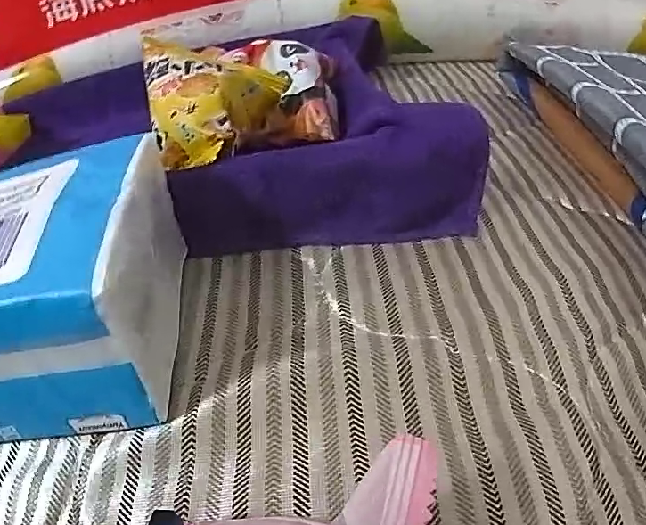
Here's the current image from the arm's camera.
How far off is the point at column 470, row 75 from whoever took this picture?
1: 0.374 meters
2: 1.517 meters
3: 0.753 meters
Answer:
1: 0.374 meters
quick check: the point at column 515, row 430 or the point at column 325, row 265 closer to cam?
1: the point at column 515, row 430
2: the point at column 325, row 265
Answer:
1: the point at column 515, row 430
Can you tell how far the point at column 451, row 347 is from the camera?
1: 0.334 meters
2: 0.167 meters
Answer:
2: 0.167 meters
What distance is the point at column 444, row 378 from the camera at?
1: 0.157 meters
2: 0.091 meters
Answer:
1: 0.157 meters
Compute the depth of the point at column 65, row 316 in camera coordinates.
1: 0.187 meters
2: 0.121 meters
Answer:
2: 0.121 meters
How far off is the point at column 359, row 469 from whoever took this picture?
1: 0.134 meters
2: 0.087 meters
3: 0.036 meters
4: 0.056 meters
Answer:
1: 0.134 meters
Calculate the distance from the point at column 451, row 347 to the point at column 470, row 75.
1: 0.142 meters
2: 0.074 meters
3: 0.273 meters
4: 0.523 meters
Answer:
3: 0.273 meters
